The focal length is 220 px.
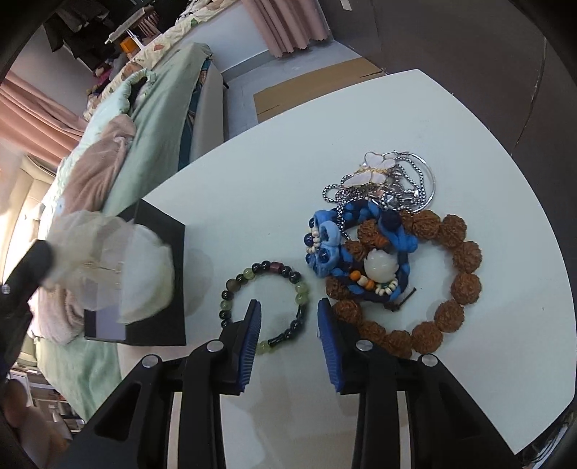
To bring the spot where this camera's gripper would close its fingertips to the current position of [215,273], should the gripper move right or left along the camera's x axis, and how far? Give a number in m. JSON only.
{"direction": "left", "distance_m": 0.057}

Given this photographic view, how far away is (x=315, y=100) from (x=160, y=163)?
0.375 m

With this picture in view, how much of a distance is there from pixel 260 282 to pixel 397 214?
9.6cm

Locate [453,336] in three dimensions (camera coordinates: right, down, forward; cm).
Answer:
(9.2, 4.9, 9.0)

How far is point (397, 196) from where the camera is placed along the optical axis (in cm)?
12.2

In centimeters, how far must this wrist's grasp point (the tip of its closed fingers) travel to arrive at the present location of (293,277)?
1.9

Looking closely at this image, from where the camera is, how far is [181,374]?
0.065 metres

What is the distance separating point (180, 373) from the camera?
0.065m

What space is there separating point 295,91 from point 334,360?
1.190 meters

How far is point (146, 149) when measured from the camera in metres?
0.372

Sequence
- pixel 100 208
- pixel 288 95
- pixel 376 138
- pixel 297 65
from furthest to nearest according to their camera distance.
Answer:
1. pixel 297 65
2. pixel 288 95
3. pixel 100 208
4. pixel 376 138

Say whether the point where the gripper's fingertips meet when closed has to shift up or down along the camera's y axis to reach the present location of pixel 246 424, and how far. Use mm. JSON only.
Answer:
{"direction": "down", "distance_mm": 86}

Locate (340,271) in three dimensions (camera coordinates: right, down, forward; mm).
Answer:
(26, 12, 108)

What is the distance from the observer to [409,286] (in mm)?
111

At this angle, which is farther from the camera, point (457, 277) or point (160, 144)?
point (160, 144)

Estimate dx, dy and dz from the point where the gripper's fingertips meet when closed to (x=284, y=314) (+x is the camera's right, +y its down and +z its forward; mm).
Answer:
(-4, 5, 5)

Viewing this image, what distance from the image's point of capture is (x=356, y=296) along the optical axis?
0.108m

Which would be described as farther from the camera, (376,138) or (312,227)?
(376,138)

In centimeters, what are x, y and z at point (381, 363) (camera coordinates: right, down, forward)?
(3.1, 3.9, 6.3)

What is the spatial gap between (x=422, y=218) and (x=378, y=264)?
0.038 meters

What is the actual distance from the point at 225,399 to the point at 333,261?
0.124m

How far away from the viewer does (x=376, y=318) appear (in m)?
0.113

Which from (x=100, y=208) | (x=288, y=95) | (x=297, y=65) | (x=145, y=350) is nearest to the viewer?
(x=145, y=350)

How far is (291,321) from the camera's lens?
13.1 centimetres

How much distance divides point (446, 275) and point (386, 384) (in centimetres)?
8.2

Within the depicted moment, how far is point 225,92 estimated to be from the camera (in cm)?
118.6

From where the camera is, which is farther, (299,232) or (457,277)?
(299,232)
